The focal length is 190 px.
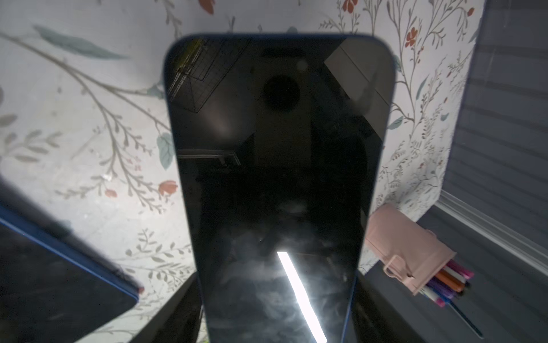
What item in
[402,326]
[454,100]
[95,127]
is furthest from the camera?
[454,100]

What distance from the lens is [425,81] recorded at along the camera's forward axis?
0.740 ft

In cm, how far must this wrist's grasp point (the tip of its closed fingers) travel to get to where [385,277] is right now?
67.5

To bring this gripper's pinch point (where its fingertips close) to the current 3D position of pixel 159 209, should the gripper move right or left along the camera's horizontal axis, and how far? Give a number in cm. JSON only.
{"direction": "left", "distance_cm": 8.2}

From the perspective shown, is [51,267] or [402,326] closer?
[402,326]

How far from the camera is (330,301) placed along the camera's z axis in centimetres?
8.3

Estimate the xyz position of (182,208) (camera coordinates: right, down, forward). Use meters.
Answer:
(-0.069, 0.027, 0.147)

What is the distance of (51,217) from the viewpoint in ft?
0.352

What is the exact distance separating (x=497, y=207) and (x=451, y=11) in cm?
53.3

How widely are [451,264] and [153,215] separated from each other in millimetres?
402

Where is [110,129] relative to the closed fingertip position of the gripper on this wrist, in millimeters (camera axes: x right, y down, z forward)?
(-85, -71, 5)

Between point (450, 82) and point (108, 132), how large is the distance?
0.371 metres

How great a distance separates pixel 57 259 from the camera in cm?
11.1

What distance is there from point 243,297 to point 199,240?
0.032m

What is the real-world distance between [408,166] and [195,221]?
37.1 centimetres

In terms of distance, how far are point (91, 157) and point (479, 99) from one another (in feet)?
1.692

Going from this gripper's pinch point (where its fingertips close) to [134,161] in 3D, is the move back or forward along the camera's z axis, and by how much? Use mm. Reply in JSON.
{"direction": "forward", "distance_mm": 19}

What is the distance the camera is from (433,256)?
0.288 meters

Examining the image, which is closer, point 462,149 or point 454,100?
point 454,100

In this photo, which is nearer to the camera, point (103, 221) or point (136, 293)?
point (103, 221)

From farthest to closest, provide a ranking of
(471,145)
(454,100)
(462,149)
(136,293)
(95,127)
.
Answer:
(462,149) → (471,145) → (454,100) → (136,293) → (95,127)

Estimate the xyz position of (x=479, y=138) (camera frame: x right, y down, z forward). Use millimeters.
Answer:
(409, -61, 380)

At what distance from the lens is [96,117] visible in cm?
9.5

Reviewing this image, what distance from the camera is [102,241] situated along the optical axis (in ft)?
0.422

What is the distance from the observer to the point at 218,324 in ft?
0.289

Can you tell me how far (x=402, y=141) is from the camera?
0.273 m

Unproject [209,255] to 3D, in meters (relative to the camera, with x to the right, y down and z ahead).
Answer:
(-0.025, 0.030, 0.075)
